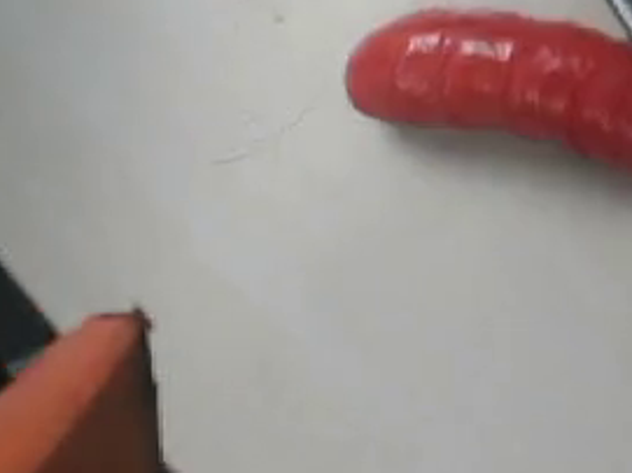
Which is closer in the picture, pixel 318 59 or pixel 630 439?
pixel 630 439

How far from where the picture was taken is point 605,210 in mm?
265

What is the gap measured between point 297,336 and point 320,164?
4.4cm

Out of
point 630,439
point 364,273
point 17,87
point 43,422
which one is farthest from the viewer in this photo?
point 17,87

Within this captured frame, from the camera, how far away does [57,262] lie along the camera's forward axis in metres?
0.333

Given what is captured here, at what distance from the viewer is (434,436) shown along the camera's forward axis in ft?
0.916

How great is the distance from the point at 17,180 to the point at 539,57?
6.57 inches

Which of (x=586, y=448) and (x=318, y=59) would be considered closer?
(x=586, y=448)

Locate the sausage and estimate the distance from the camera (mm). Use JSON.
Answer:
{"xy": [535, 92], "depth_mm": 246}

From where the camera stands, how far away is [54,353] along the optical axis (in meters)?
0.110

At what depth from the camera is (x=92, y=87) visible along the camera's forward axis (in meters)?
0.333

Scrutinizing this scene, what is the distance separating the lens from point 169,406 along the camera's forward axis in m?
0.312

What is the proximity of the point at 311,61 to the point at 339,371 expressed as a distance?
0.080 metres

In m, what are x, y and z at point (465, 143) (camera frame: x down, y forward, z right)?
(-0.023, 0.281, 0.037)

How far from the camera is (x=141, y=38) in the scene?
0.326m

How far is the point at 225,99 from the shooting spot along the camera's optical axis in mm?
312

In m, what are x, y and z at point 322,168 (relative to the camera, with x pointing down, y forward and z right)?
(-0.017, 0.298, 0.002)

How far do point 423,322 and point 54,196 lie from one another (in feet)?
0.385
